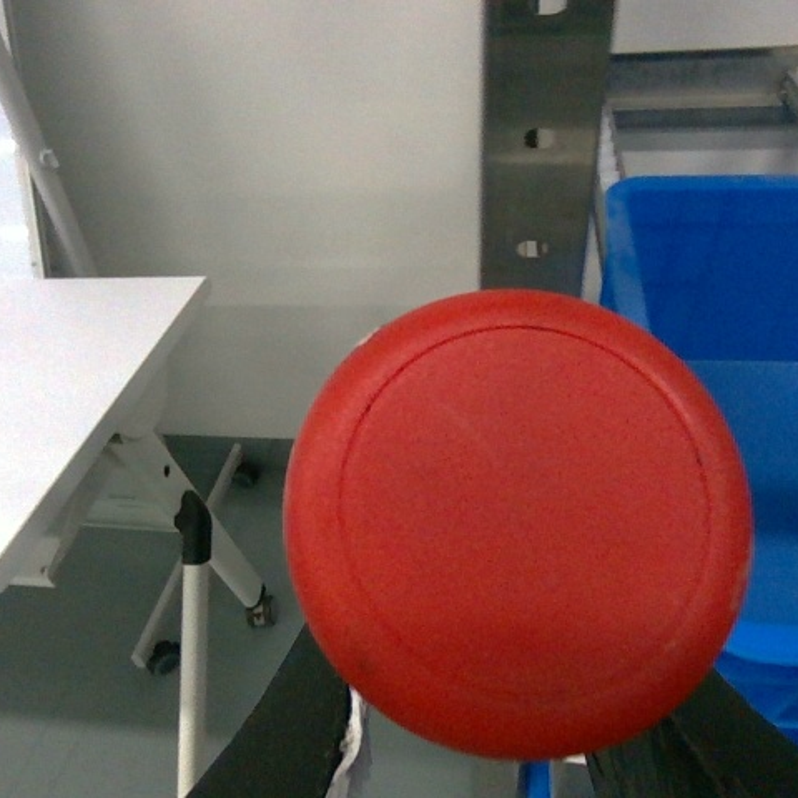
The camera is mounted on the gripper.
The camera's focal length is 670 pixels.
Question: Before the grasp: does the red button fit within a 3 cm grip aperture?
Answer: no

Question: How far is the red button from me, looking through this camera (cm)? Roughly is fine. Tell me briefly.
Answer: Estimated at 6 cm.

